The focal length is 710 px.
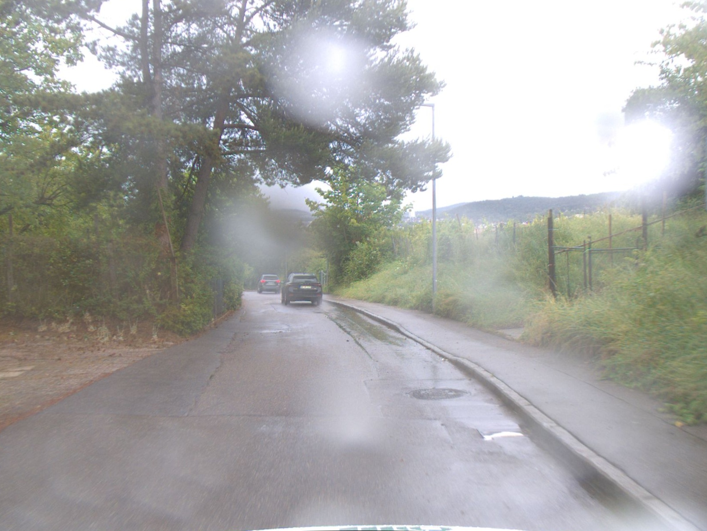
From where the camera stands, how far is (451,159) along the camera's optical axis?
18.3 meters

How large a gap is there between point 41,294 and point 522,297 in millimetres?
10937

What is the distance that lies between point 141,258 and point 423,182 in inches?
276

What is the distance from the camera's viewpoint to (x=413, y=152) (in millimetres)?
17787

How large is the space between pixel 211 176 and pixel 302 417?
39.9 feet

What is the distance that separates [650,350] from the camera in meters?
7.42

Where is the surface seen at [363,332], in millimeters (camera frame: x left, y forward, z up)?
(-250, 18170, -1618)

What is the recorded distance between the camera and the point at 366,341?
15.7m

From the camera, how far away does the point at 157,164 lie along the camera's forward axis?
16000mm

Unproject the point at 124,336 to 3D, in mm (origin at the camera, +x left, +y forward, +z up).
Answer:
(4661, 14553, -1370)

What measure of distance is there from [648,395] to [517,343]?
20.5 ft

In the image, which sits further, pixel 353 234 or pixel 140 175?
pixel 353 234

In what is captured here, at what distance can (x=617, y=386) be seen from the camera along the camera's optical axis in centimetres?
788

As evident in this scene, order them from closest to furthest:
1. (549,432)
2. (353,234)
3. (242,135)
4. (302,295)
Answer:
(549,432)
(242,135)
(302,295)
(353,234)

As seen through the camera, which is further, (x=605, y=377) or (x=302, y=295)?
(x=302, y=295)

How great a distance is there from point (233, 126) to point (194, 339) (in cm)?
683

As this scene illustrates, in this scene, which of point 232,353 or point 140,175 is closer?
point 232,353

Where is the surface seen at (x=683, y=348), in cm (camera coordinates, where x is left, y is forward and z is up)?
(-330, 711, -78)

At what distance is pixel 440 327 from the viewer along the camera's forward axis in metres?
17.6

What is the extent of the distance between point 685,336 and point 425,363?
492cm

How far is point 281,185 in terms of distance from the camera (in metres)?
20.7

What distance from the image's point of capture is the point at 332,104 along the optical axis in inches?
602

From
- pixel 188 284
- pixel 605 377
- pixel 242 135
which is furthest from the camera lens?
pixel 242 135
